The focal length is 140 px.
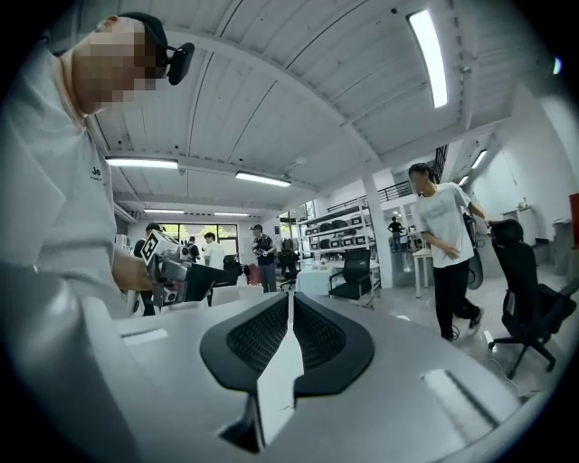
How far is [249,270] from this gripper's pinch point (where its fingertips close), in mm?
3751

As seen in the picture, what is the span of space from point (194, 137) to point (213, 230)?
4.408m

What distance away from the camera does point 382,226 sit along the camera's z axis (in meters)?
2.687

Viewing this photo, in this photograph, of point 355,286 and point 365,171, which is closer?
point 355,286

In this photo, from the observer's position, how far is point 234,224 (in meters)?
5.840

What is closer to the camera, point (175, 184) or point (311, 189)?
point (175, 184)

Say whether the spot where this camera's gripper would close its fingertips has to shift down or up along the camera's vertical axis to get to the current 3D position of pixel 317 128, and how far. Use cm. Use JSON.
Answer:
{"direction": "up", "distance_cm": 161.9}

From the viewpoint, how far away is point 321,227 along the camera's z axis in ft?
11.778

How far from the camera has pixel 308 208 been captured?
243.96 inches

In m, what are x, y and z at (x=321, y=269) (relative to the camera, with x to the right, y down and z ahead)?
(0.637, 0.892, 2.651)

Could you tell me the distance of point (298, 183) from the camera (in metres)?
3.662

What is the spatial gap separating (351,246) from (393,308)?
151.5cm

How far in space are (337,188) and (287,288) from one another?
3272 mm

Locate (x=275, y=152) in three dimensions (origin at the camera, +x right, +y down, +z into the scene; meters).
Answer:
(-0.279, -1.400, 2.397)

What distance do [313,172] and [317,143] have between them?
1052mm

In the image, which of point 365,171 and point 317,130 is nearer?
point 317,130

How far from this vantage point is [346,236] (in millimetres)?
3123

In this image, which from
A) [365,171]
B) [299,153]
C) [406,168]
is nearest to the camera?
[299,153]

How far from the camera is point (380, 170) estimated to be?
268.2cm

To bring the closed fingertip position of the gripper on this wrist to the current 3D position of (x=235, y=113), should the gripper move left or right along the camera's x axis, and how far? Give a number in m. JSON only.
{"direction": "left", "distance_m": 0.722}

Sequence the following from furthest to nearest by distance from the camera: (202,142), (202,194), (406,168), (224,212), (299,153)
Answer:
(406,168) > (224,212) > (202,194) > (299,153) > (202,142)

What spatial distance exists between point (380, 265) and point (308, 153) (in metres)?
2.832

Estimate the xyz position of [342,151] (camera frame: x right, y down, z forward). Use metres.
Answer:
(1.081, -1.544, 2.516)

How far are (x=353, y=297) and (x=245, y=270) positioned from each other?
9.322 ft

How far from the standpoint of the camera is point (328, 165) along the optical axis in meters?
3.023

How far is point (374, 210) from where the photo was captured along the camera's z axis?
2.818 metres

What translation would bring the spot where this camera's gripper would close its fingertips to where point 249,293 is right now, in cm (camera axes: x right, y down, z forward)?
(-32.0, 48.6, 89.2)
